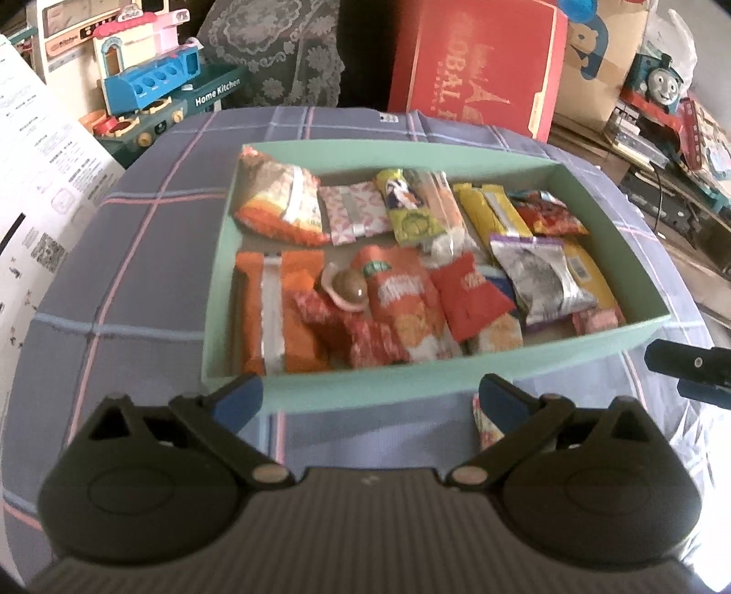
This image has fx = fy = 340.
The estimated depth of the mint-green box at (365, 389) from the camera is 0.19 m.
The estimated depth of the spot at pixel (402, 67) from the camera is 0.55 m.
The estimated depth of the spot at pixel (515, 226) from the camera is 0.31 m.
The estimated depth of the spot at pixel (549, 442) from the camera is 0.07 m.
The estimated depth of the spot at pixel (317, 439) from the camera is 0.20 m.
